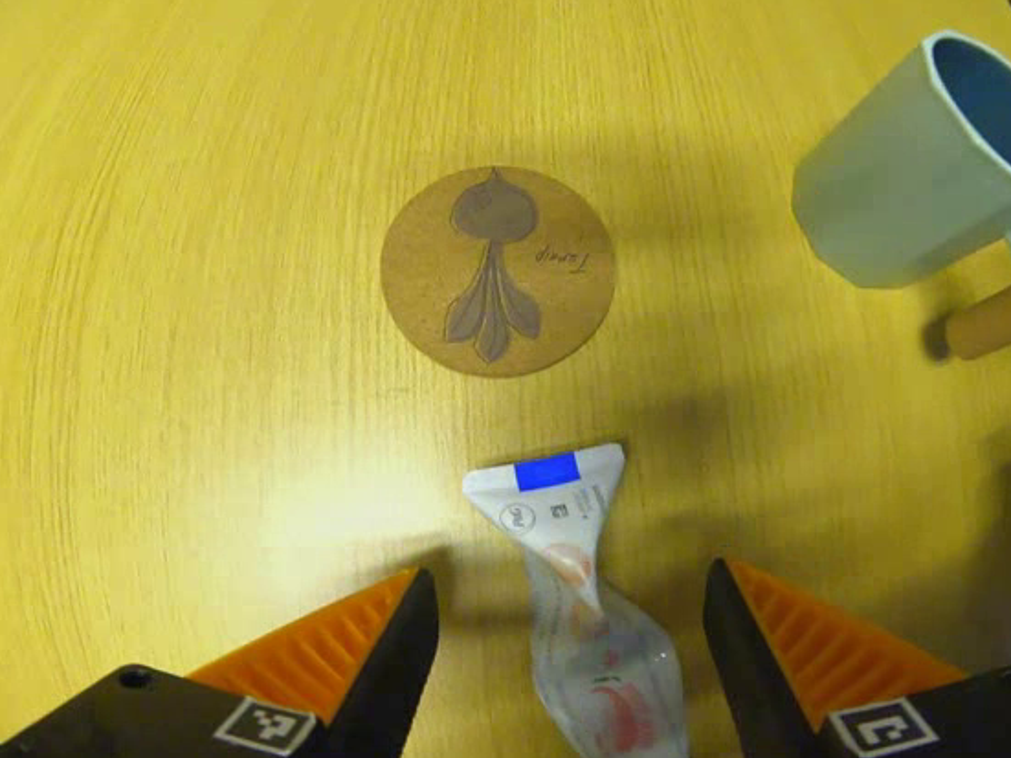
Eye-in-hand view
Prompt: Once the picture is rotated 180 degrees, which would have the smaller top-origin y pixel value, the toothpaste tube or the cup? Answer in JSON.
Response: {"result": "the toothpaste tube"}

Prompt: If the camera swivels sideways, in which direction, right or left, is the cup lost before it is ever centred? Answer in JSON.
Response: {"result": "left"}

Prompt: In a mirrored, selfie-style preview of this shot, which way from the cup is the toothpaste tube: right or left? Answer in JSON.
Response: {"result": "right"}

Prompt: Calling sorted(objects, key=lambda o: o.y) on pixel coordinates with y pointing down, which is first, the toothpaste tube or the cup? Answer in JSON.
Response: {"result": "the cup"}

